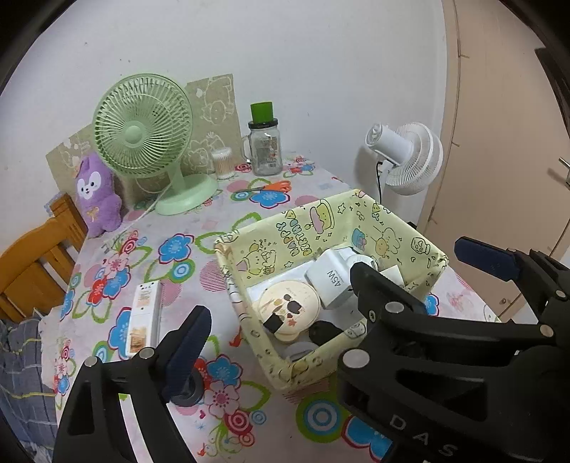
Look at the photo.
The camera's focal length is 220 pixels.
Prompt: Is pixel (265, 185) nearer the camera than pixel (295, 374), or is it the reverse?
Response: Pixel (295, 374)

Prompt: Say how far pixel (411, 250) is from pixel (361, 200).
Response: 9.3 cm

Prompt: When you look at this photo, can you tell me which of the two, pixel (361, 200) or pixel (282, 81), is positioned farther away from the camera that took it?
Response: Pixel (282, 81)

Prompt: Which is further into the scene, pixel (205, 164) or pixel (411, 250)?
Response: Pixel (205, 164)

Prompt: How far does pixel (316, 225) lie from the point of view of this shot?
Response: 26.8 cm

